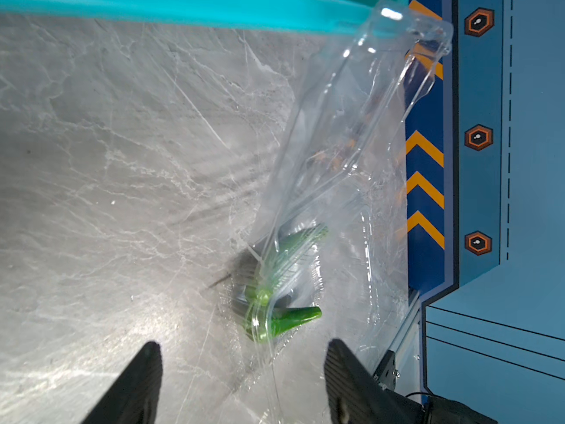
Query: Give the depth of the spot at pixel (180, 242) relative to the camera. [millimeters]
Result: 183 mm
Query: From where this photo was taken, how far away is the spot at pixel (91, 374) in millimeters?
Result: 144 mm
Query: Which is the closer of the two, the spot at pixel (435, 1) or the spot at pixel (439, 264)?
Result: the spot at pixel (435, 1)
